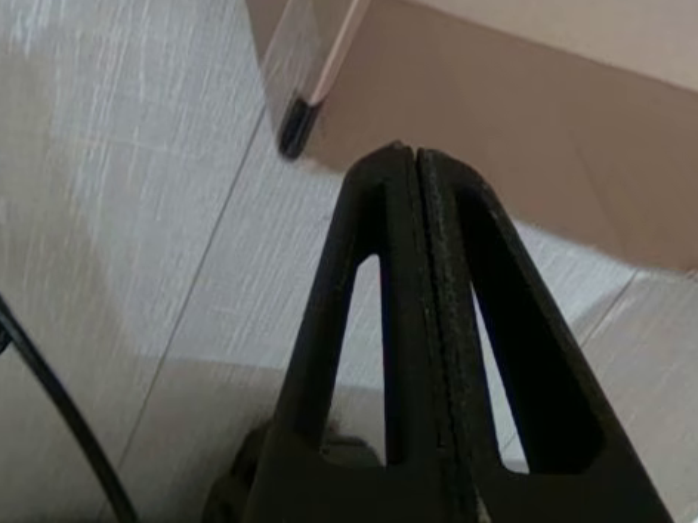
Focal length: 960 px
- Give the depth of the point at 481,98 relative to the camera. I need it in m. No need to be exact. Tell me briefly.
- The point at 481,98 sits 0.31 m from the camera.
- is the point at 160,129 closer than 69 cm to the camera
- Yes
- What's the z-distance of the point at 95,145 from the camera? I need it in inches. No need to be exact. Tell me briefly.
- In this image, the depth of the point at 95,145 is roughly 15 in.
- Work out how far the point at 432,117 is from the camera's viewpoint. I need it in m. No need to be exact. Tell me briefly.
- From the viewpoint of this photo, the point at 432,117 is 0.29 m away.
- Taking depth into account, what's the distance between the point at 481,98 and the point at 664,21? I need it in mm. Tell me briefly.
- The distance from the point at 481,98 to the point at 664,21 is 105 mm.
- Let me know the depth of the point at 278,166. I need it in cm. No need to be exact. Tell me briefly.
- The camera sees the point at 278,166 at a depth of 39 cm.
